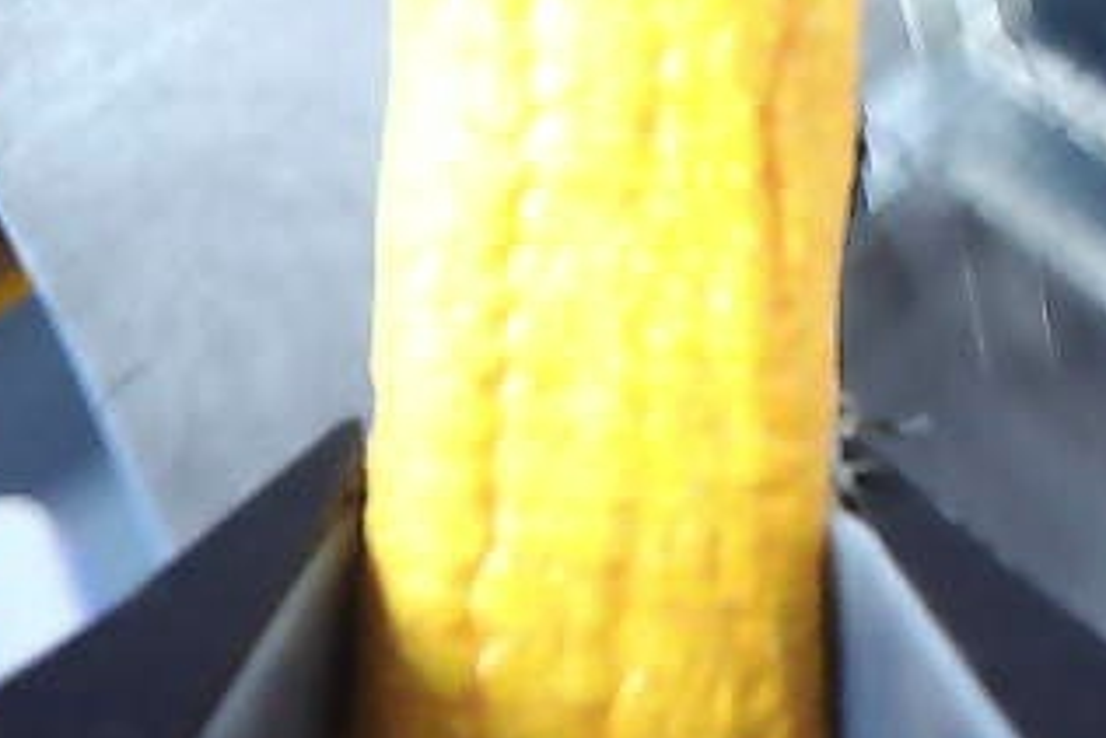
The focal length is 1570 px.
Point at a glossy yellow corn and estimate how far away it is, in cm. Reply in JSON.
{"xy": [617, 201], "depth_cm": 10.0}
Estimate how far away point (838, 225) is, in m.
0.108
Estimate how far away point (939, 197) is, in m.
0.459
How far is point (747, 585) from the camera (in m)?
0.100
